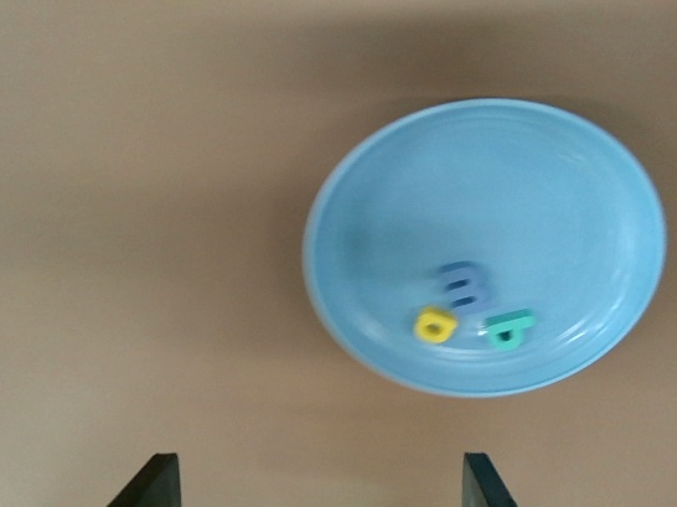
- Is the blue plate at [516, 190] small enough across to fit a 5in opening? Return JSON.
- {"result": false}
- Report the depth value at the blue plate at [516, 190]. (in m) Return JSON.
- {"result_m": 0.265}
